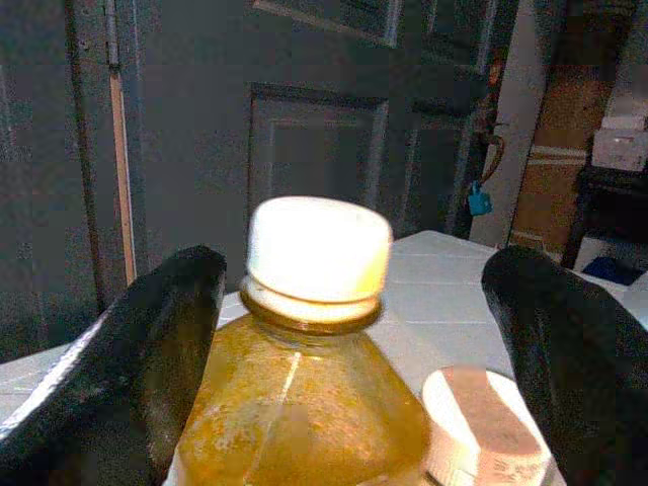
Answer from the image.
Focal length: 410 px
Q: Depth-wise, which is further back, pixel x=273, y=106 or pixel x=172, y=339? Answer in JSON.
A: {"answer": "pixel x=273, y=106"}
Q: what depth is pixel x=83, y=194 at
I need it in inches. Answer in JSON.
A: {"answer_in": 14.2}
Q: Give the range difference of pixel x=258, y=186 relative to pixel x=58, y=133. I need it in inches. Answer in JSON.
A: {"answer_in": 5.5}
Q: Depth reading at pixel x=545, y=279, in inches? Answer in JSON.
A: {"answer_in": 3.1}
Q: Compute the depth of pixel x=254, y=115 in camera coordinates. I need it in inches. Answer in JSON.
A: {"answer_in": 17.6}
